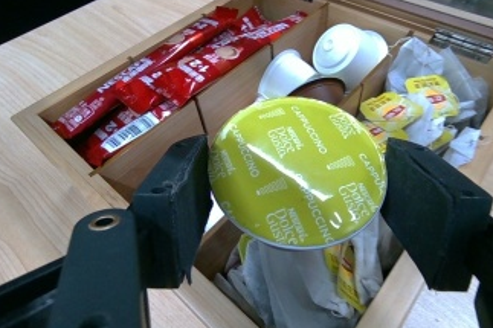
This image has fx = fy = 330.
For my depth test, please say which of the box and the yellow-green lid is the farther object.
the box
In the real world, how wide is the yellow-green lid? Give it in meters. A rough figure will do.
around 0.05 metres
